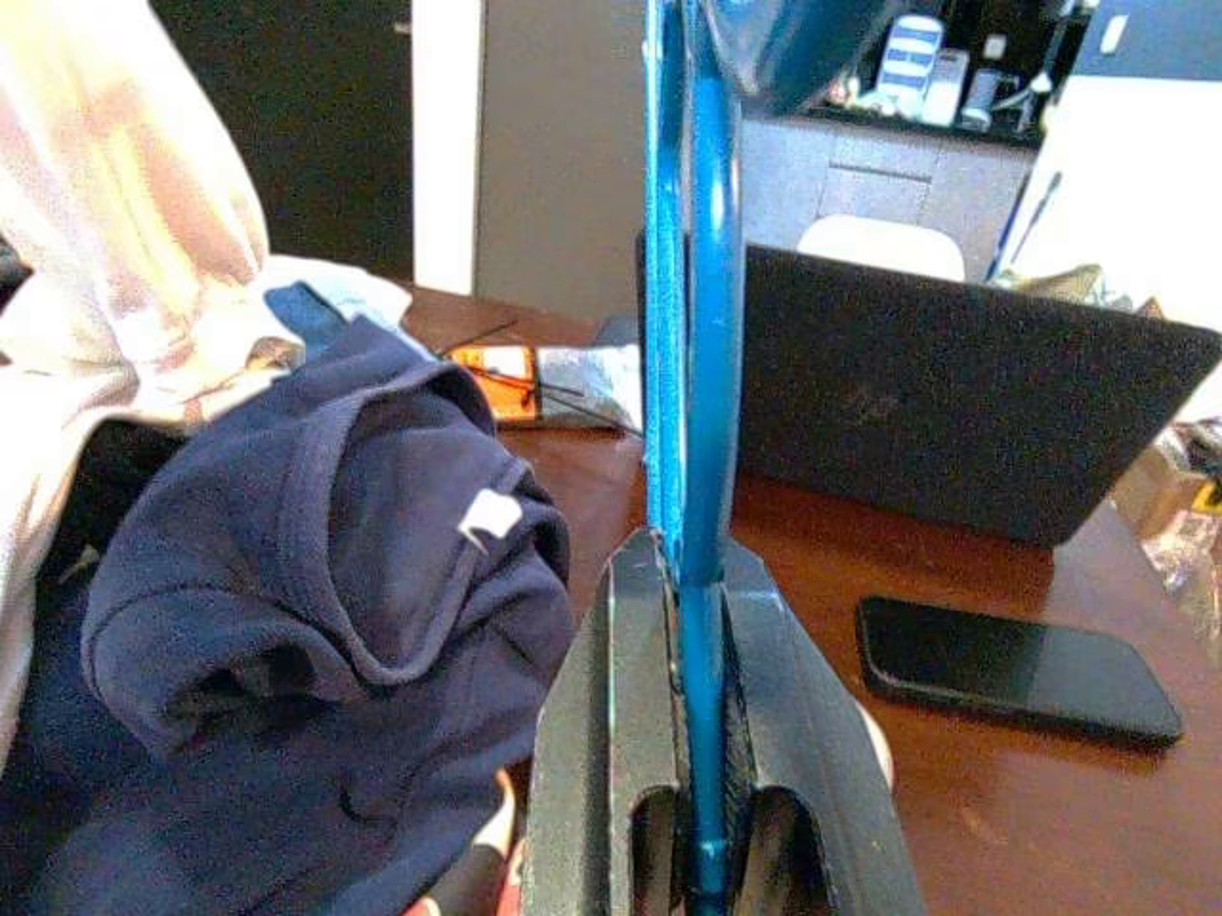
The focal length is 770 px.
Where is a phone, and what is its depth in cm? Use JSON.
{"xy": [965, 653], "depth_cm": 38.3}
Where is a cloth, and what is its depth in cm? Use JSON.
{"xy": [329, 666], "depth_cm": 21.7}
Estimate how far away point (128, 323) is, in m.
0.279
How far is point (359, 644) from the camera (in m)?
0.227
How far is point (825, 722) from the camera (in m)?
0.071
